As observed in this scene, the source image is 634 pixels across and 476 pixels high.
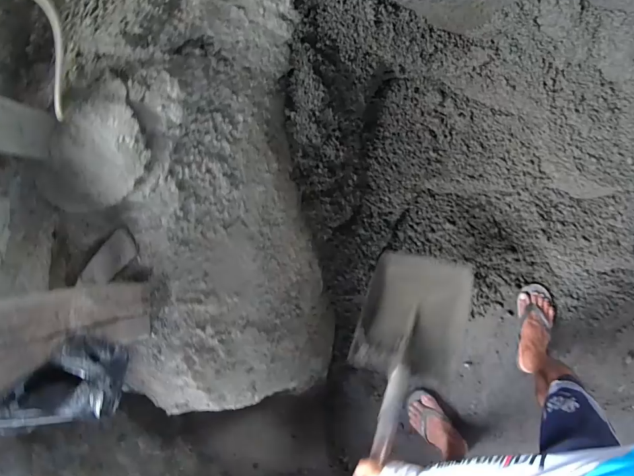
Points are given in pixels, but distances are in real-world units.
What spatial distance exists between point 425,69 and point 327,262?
539 mm

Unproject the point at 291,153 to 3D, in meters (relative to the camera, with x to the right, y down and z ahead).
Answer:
(-0.060, -0.185, 0.881)

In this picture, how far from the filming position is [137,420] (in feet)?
3.20

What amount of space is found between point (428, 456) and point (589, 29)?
122.3cm

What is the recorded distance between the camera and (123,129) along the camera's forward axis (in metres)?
0.61

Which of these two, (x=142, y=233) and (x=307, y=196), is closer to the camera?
(x=142, y=233)

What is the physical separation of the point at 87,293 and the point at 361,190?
2.248 feet

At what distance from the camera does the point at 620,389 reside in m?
0.95

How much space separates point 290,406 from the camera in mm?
1219

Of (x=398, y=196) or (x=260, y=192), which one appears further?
(x=398, y=196)

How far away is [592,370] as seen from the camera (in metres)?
1.00

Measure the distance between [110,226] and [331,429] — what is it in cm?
93.7

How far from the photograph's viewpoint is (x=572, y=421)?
0.55 metres

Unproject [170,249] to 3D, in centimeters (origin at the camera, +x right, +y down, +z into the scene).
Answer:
(-27.1, 1.8, 71.5)

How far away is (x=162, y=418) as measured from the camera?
3.505 feet

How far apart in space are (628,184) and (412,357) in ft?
2.26

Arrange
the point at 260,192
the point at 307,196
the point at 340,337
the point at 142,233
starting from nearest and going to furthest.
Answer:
the point at 142,233
the point at 260,192
the point at 307,196
the point at 340,337

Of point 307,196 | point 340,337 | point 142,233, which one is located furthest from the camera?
point 340,337

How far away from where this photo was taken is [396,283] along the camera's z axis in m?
0.91

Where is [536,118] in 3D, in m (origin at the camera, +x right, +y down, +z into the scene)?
(0.488, -0.284, 0.804)

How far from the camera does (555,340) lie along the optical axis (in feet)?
3.40

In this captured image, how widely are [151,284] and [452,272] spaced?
642 millimetres

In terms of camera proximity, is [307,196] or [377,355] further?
[307,196]
